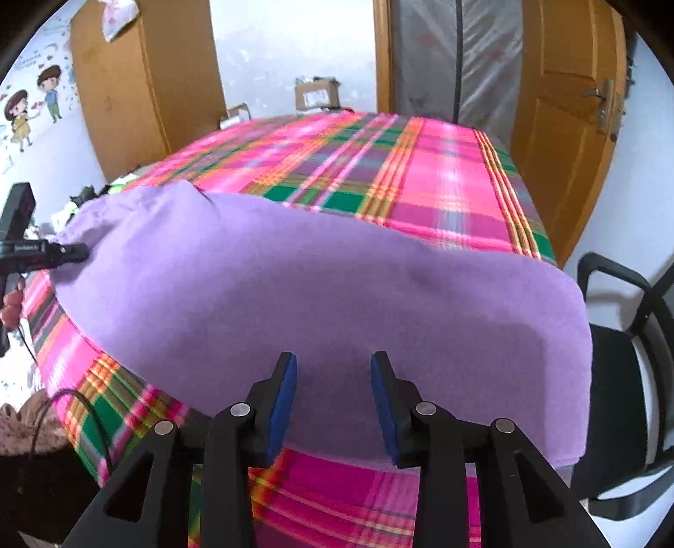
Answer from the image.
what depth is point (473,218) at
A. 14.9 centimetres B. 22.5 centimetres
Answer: B
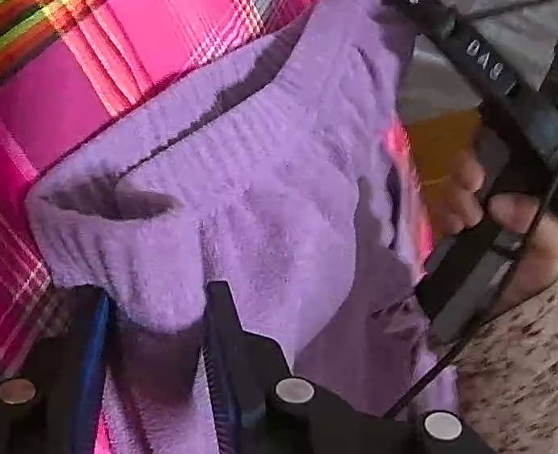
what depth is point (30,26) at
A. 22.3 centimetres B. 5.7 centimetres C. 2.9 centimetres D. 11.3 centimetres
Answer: D
